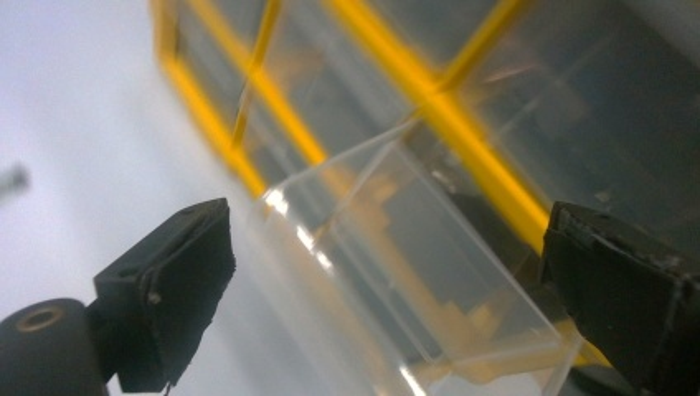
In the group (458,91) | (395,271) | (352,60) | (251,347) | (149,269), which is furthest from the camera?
(251,347)

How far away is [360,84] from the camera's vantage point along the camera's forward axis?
18.6cm

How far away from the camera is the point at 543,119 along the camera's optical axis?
142 mm

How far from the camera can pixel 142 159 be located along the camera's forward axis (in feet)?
1.043

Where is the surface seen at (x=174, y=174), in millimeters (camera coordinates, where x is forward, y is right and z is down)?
(323, -158, -21)

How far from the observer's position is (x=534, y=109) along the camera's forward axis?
0.143 meters

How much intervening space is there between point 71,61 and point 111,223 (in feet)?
0.579

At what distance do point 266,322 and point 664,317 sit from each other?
0.274 meters

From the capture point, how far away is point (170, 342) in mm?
68

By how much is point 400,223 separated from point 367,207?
25 millimetres

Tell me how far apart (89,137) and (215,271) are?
0.997 feet

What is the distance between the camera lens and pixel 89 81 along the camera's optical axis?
0.334 m

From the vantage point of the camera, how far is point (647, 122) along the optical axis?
0.394 feet

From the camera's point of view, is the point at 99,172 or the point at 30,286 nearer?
the point at 30,286

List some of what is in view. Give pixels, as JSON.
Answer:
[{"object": "blurred clear drawer", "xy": [413, 273]}]

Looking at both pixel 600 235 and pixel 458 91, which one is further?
pixel 458 91

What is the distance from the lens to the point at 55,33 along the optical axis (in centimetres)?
34.5

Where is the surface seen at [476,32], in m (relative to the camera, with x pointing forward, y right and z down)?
(0.147, 0.052, -0.068)
